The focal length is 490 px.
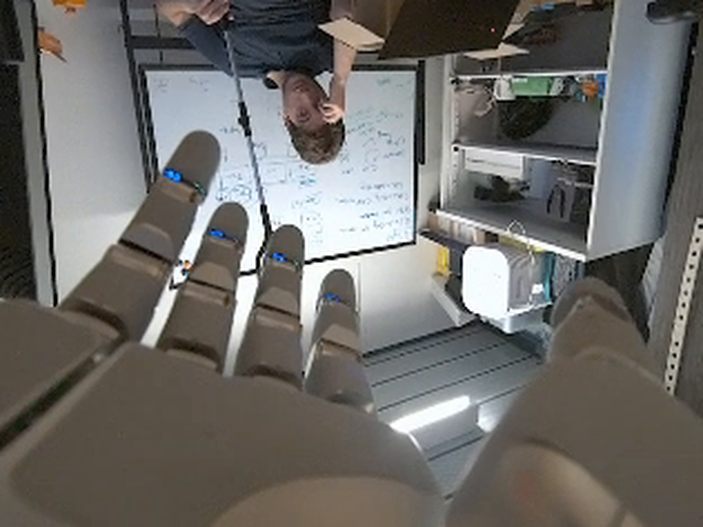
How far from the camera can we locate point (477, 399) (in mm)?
2429

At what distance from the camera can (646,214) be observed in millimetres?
1871

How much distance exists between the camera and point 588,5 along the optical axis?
1.846 metres

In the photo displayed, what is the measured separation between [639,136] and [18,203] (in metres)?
1.871

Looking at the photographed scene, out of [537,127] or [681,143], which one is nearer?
[681,143]

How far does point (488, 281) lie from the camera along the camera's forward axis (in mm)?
2072

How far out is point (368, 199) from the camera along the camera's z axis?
7.286ft

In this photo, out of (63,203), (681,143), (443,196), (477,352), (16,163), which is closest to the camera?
(16,163)

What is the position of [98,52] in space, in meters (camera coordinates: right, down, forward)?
(-0.971, -0.753, 1.939)

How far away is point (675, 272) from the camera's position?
1883mm

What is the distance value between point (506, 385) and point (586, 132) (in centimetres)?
120.2

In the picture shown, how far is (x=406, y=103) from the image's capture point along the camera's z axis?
2176 millimetres

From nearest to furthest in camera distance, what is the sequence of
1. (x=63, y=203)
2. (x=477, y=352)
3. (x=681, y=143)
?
(x=681, y=143) → (x=63, y=203) → (x=477, y=352)

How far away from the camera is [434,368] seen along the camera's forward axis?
263.4 cm

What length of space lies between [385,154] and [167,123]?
90.6 centimetres

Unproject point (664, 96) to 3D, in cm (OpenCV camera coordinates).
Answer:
(112.7, -55.4, 174.0)

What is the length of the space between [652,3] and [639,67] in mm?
1171

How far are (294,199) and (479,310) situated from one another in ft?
3.007

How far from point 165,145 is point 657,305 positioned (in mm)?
2019

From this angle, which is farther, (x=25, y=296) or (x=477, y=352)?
(x=477, y=352)

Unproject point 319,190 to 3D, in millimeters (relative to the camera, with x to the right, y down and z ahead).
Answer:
(-135, -291, 2124)

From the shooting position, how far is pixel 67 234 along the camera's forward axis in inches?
80.24

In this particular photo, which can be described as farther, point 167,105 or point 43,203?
point 167,105
